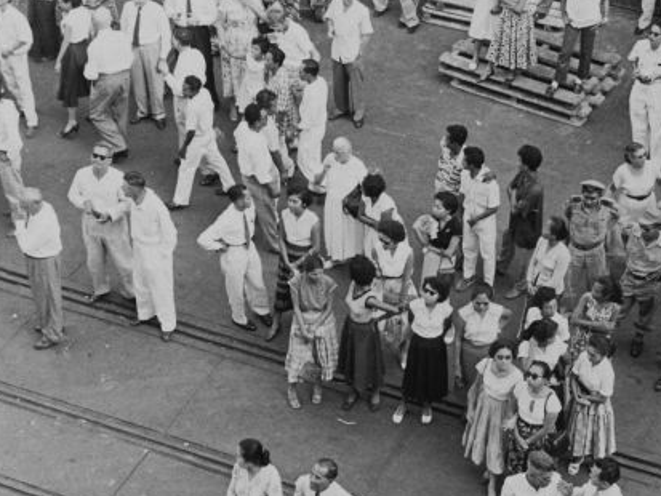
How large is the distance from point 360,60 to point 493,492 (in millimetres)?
5962

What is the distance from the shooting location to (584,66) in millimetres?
17081

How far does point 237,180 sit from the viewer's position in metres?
16.3

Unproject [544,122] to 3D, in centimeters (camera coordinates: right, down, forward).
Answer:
(237, -139, 1705)

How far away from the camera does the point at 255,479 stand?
437 inches

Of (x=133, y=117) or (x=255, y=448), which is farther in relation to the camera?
(x=133, y=117)

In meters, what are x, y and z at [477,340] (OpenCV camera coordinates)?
(1.22, 0.77, 12.84)

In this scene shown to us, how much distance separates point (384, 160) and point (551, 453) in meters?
4.91

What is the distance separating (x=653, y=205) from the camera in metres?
14.1

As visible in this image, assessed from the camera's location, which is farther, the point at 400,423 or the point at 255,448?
the point at 400,423

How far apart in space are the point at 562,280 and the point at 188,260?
3.88 m

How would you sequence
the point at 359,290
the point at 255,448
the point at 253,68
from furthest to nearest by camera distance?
the point at 253,68 > the point at 359,290 > the point at 255,448

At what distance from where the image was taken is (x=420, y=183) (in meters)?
16.2

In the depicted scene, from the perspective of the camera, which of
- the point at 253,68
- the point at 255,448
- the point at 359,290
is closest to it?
the point at 255,448

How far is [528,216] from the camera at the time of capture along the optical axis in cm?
1450

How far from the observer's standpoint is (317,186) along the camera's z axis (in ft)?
50.1

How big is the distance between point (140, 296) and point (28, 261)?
110cm

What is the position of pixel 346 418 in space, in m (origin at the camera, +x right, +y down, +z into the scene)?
(0.14, 1.49, 13.53)

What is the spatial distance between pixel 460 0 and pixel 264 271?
17.7ft

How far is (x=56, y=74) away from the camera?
18065 mm

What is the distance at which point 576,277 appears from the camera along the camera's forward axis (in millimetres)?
13664

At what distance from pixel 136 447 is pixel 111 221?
7.06 ft

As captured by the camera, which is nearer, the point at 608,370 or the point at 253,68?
the point at 608,370
